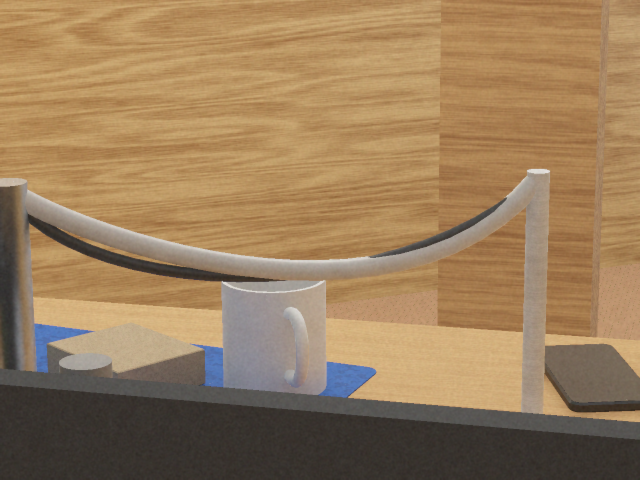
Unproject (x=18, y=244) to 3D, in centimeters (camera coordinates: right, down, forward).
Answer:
(-18.1, 0.3, 99.1)

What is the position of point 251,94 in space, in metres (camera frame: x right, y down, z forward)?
(-0.165, -0.351, 3.973)

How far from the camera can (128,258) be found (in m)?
1.016

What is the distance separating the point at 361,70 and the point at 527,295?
9.964 feet

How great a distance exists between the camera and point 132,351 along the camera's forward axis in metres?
1.319

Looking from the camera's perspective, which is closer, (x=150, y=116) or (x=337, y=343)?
(x=337, y=343)

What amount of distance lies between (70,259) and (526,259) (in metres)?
2.903

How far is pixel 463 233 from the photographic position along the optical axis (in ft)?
3.457

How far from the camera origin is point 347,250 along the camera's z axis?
4.175m

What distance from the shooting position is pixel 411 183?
13.799ft

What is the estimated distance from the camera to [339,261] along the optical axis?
104.4 centimetres

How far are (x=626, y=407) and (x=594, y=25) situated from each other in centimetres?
159.1

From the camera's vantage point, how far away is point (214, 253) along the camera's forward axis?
1.026 m

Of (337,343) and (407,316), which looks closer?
(337,343)

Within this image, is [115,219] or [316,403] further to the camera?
[115,219]

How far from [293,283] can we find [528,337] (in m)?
0.307

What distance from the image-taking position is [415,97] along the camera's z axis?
415.5cm
